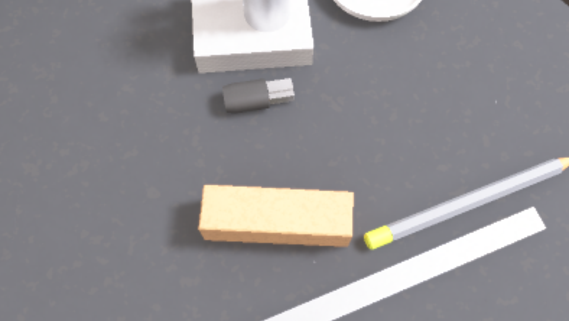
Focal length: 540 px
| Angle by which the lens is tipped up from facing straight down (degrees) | 23° |
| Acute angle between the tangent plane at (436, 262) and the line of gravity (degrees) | 90° |
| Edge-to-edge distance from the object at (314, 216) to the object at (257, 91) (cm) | 5.2 centimetres |
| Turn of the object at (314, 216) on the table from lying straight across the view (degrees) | 3° |
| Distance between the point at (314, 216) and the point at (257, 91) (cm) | 8.5 centimetres |
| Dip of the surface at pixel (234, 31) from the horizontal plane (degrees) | 0° |
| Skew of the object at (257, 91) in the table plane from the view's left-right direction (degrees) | 10° |
